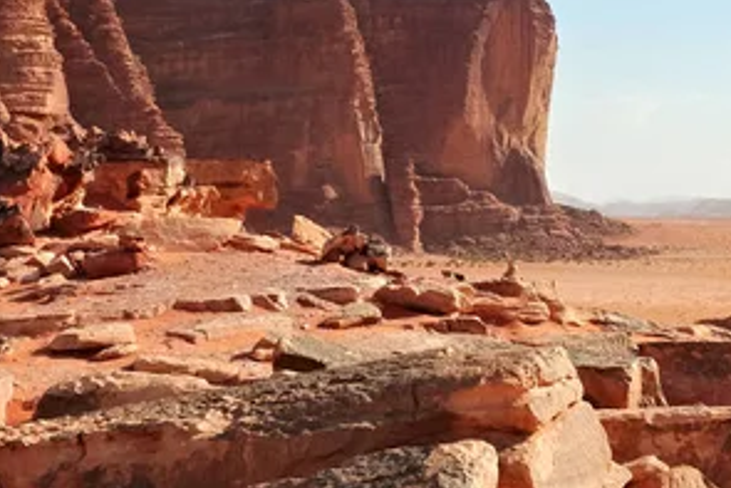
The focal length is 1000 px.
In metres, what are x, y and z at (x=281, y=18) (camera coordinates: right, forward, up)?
(-3.44, 41.30, 9.24)

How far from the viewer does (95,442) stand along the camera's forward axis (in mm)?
4486

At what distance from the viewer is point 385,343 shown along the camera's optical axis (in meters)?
7.64

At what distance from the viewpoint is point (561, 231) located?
44.9 m

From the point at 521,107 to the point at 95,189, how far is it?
35576 millimetres

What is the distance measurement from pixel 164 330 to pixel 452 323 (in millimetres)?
2464

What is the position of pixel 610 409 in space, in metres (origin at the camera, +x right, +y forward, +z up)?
(1.50, 6.03, -1.01)

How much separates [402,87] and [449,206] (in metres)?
5.89

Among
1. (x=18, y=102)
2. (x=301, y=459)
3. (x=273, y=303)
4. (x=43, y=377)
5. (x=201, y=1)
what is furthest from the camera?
(x=201, y=1)

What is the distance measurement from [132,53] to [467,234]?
15466mm

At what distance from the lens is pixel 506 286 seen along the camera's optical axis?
1122cm

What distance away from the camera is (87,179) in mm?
13723

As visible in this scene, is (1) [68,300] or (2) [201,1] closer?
(1) [68,300]

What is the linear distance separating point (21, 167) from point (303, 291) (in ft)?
13.4

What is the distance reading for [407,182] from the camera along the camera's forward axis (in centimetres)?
4237

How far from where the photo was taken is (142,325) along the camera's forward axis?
27.9 ft

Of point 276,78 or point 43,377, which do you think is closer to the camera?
point 43,377

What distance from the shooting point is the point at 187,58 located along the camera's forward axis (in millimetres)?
40769

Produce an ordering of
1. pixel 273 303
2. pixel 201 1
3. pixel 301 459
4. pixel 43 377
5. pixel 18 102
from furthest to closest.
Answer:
pixel 201 1 → pixel 18 102 → pixel 273 303 → pixel 43 377 → pixel 301 459

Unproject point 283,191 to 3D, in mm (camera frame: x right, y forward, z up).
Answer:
(-3265, 40156, 2076)

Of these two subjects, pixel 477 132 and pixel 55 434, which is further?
pixel 477 132

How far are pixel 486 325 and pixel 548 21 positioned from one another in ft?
136

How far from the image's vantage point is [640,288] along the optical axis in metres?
30.5
